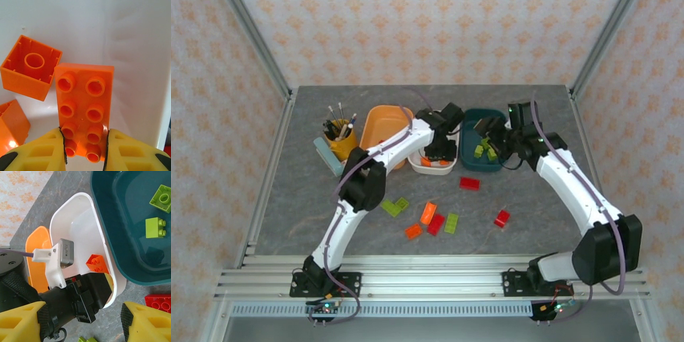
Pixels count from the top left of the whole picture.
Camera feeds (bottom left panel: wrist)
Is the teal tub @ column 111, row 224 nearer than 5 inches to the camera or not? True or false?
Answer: False
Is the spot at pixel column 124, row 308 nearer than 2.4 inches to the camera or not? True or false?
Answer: False
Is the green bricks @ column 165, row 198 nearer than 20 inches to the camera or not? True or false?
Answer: True
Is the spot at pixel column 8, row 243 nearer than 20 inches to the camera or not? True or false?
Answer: False
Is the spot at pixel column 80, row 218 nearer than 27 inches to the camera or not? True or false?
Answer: True
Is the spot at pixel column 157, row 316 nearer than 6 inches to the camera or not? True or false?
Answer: True
